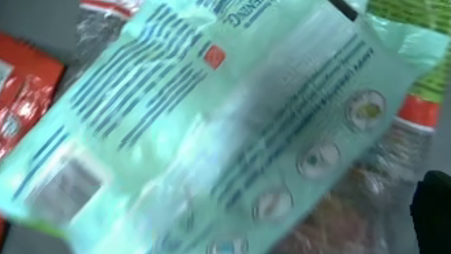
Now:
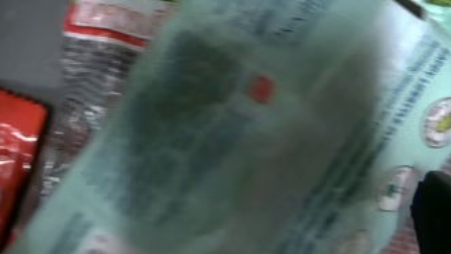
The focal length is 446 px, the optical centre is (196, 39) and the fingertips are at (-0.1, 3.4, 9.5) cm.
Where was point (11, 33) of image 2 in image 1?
[44, 4]
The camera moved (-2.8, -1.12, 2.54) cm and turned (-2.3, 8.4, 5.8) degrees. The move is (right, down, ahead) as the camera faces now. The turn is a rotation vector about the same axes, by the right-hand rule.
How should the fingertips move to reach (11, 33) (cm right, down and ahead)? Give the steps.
Match in image 1: (44, 4)
Lens distortion: small
With the camera's turn undone = (44, 4) rotated by (2.3, -8.4, -5.8) degrees = (-38, 3)
Disparity in x = -38 - 11 = -49 px
Pixels from centre = -38 - 196 = -234 px
Depth = (focal length × move right - pixels from centre × move ahead) / disparity = (446 × (-2.8) - (-234) × 2.54) / (-49) = (-1248.8 - (-594.36)) / (-49) = -654.44 / (-49) = 13.4 cm
Right of the camera = (x - centre x) × depth / focal length = (11 - 196) × 13.4 / 446 = -5.6 cm
Down from the camera = (y - centre y) × depth / focal length = (33 - 39) × 13.4 / 446 = -0.2 cm
Offset = (right, down, depth) - fingertips = (-5.6, -0.2, 13.4) - (-0.1, 3.4, 9.5) = (-5.5, -3.6, 3.9) cm
Is that point where the fingertips would close? no
